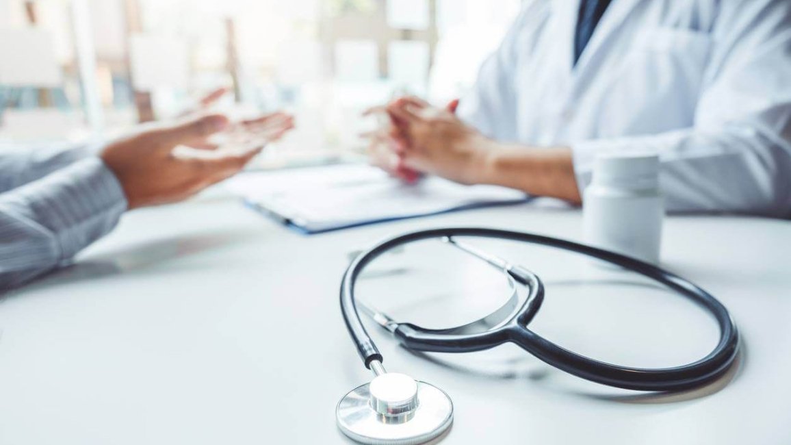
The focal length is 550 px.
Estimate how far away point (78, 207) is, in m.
0.387
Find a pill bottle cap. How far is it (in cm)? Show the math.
Location: (627, 170)
Endpoints: (593, 170), (658, 171)
Apparent size = √((658 - 593)² + (171 - 170)²) = 65 px
Physical size ≈ 3.7 cm
Depth = focal length · physical size / apparent size = 550 · 3.7 / 65 = 31.3 cm
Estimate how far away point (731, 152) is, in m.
0.440
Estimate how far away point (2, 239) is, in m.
0.340
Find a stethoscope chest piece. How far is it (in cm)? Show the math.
Location: (395, 412)
Endpoints: (335, 413), (452, 409)
Apparent size = √((452 - 335)² + (413 - 409)²) = 117 px
Physical size ≈ 4.0 cm
Depth = focal length · physical size / apparent size = 550 · 4.0 / 117 = 18.8 cm
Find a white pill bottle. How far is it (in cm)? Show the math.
Location: (625, 206)
Endpoints: (621, 153), (629, 256)
Apparent size = √((629 - 621)² + (256 - 153)²) = 103 px
Physical size ≈ 6.0 cm
Depth = focal length · physical size / apparent size = 550 · 6.0 / 103 = 32.0 cm
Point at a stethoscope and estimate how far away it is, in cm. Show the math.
Location: (510, 323)
Endpoints: (364, 361), (728, 313)
Apparent size = √((728 - 364)² + (361 - 313)²) = 367 px
Physical size ≈ 13.4 cm
Depth = focal length · physical size / apparent size = 550 · 13.4 / 367 = 20.1 cm
